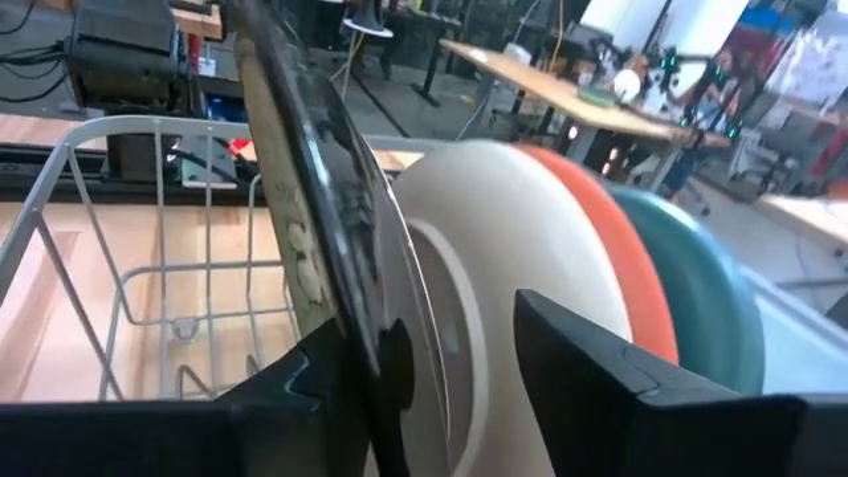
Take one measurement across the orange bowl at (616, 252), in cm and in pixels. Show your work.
Physical size ≈ 9.0 cm
Edge pixels: (556, 154), (678, 359)
Size in pixels = sqrt((678 - 556)^2 + (359 - 154)^2) = 239 px
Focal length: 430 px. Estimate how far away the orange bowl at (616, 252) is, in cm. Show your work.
Distance from the camera = focal length * physical size / size in pixels = 430 * 9.0 / 239 = 16.2 cm
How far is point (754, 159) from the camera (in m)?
4.300
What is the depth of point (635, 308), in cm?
14.1
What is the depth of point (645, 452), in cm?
5.6
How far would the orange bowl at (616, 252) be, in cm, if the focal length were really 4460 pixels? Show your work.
Distance from the camera = focal length * physical size / size in pixels = 4460 * 9.0 / 239 = 167.9 cm
